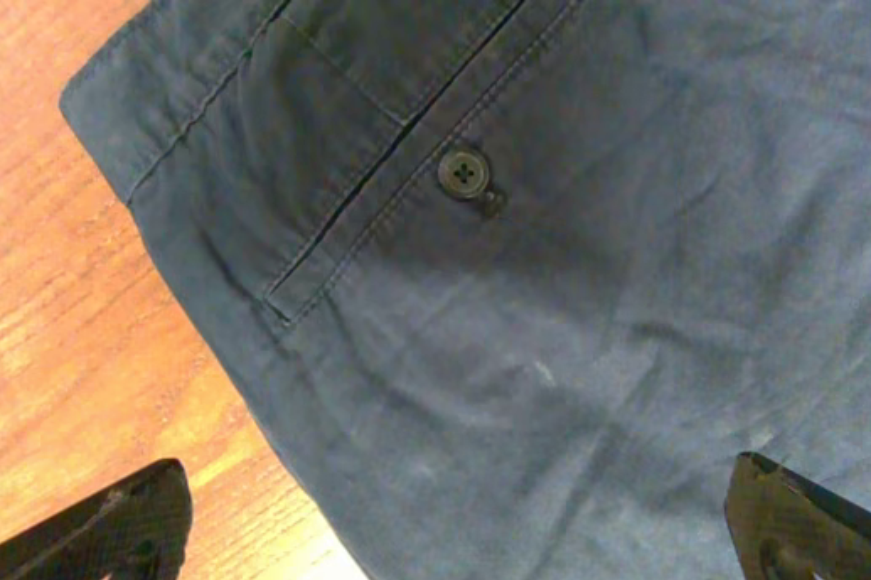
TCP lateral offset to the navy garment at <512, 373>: 18 mm to the right
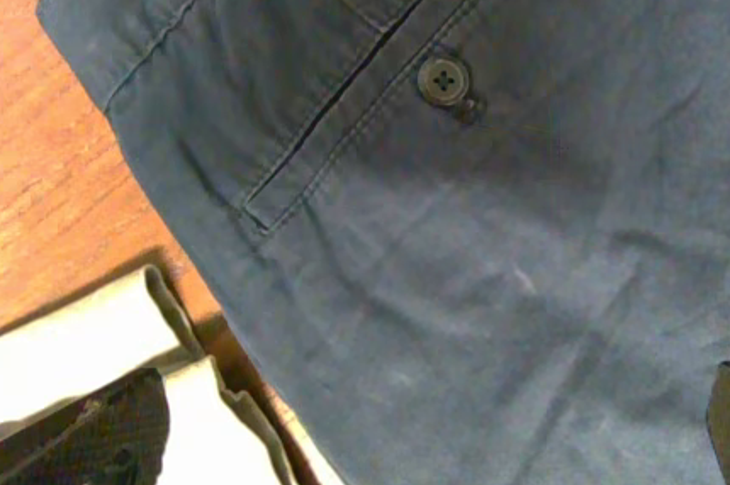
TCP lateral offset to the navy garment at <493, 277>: 18 mm to the right
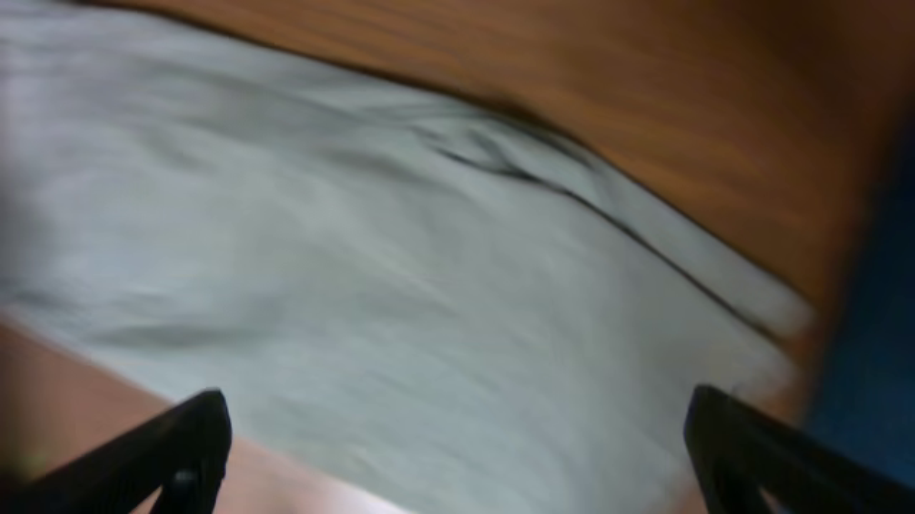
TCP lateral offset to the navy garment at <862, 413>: 296 mm to the right
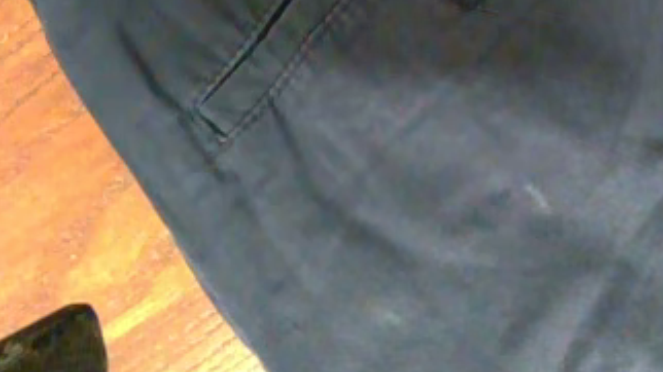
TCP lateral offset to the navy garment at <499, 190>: 18 mm to the right
